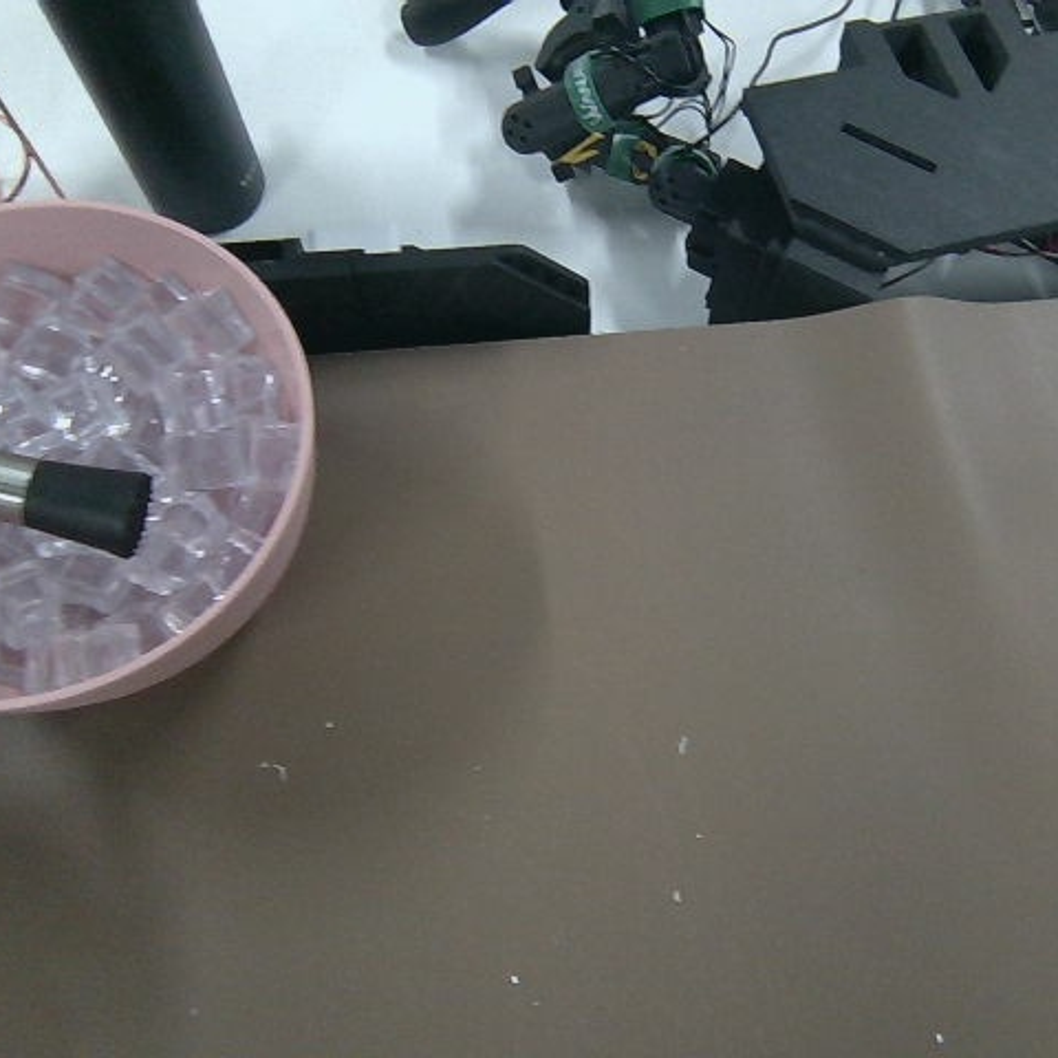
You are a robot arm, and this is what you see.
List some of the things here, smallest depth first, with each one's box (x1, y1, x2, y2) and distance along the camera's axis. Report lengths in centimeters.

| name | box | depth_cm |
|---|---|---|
| clear plastic ice cube | [48, 622, 141, 685] | 36.8 |
| clear plastic ice cube | [154, 580, 216, 637] | 38.6 |
| clear plastic ice cube | [123, 529, 203, 595] | 39.1 |
| clear plastic ice cube | [44, 373, 130, 443] | 39.8 |
| clear plastic ice cube | [148, 492, 229, 558] | 39.8 |
| clear plastic ice cube | [249, 423, 302, 489] | 40.0 |
| clear plastic ice cube | [11, 320, 93, 384] | 40.2 |
| clear plastic ice cube | [163, 425, 249, 492] | 40.3 |
| clear plastic ice cube | [159, 364, 238, 434] | 40.4 |
| clear plastic ice cube | [165, 291, 256, 357] | 40.7 |
| clear plastic ice cube | [68, 258, 150, 331] | 41.0 |
| black cylinder | [42, 0, 264, 234] | 52.2 |

